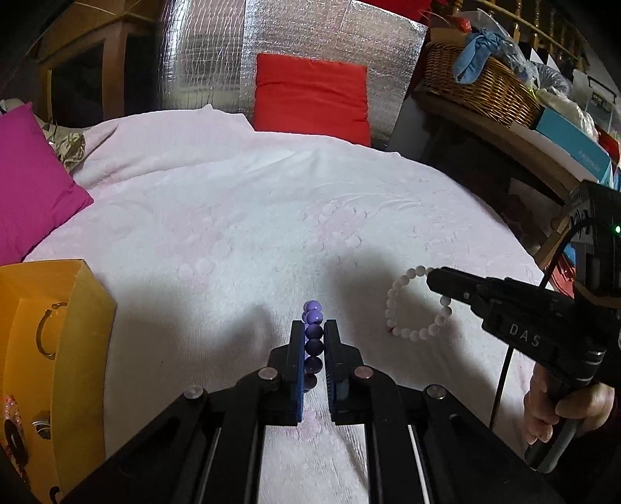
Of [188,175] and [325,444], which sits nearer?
[325,444]

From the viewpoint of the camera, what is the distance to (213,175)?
1.175ft

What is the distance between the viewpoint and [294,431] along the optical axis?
136mm

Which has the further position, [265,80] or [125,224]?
[265,80]

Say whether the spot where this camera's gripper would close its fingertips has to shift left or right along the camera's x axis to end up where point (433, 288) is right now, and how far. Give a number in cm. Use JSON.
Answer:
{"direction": "right", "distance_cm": 9.6}

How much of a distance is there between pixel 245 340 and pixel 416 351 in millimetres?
151

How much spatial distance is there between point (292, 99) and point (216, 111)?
27.2cm

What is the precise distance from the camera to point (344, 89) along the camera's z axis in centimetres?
65.1

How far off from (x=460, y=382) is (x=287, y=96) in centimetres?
80.6

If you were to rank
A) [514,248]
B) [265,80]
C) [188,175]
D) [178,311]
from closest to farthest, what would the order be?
[178,311] < [188,175] < [514,248] < [265,80]

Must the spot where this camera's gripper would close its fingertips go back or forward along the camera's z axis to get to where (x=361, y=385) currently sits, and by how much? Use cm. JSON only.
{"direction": "back", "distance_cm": 5.7}

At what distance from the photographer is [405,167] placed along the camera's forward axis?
1.870ft

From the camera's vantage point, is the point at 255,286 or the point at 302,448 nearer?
the point at 302,448

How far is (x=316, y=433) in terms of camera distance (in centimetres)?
13.7

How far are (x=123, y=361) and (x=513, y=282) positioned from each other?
12.94 inches

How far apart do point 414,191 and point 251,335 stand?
1.410 ft

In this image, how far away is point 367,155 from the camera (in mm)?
552

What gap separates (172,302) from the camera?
0.19 meters

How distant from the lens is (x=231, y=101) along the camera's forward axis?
2.337 feet

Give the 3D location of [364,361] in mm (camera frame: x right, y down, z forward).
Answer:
(45, 78, 183)

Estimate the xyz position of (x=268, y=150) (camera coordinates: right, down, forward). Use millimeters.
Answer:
(-87, -246, 456)

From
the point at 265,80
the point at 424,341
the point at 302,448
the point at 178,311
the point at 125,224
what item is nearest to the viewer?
the point at 302,448

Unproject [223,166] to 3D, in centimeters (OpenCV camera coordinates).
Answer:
(-15.7, -18.3, 38.7)

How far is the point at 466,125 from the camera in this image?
22.30 inches

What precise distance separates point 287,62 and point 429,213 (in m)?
0.70

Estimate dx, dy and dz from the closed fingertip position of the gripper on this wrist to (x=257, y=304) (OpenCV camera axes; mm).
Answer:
(-46, -1, 74)

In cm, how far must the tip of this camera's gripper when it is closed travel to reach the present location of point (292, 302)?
8.4
